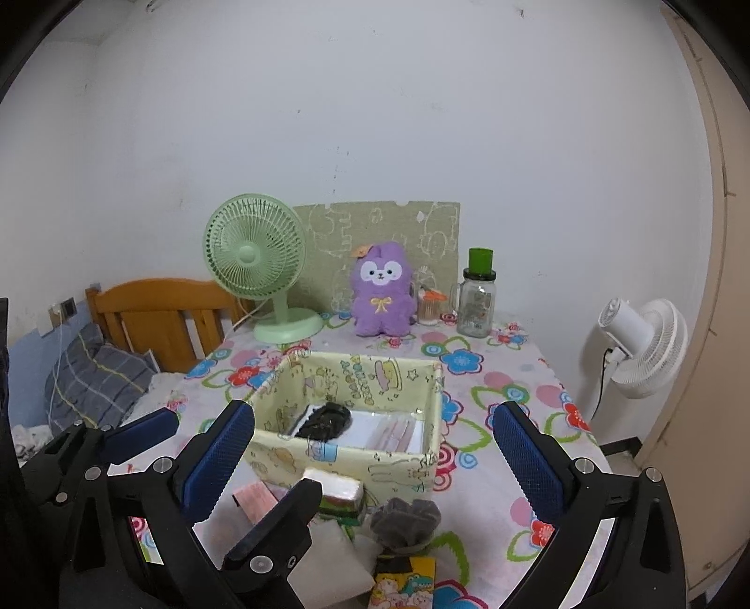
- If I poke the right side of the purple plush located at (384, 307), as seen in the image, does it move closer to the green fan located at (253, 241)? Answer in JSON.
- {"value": "yes"}
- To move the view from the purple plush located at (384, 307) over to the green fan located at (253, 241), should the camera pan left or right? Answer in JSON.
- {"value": "left"}
